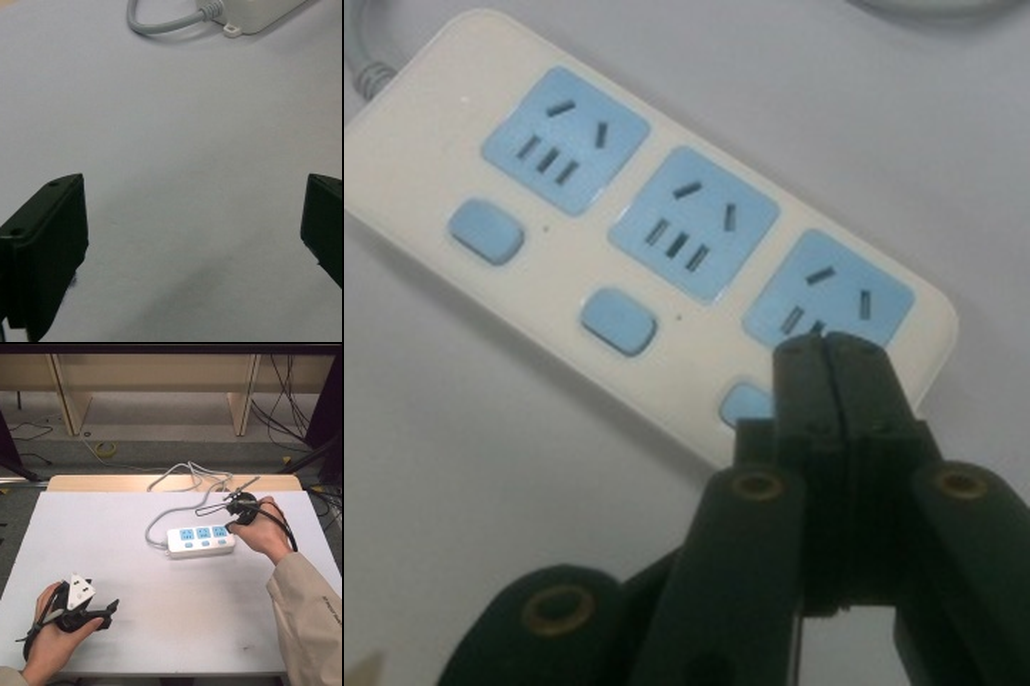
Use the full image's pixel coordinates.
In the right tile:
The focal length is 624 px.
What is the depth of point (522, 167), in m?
0.164
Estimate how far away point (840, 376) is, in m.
0.099
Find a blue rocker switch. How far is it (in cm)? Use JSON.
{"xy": [619, 321], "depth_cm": 15.5}
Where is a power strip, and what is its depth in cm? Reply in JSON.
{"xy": [636, 241], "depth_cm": 16.1}
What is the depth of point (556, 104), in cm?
17.0
